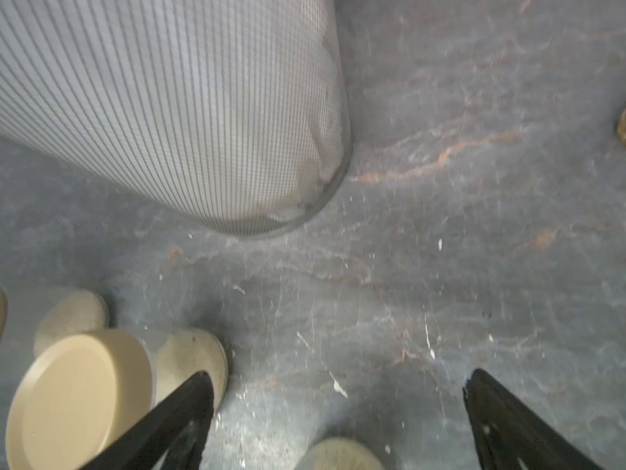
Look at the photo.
(1) Left of the end effector or right of it, where's the jar at pixel (79, 394)?
Solution: Left, judging by the image.
(2) What forward distance along the tool axis separates the fingertips from the jar at pixel (79, 394)?
Solution: About 0.036 m.
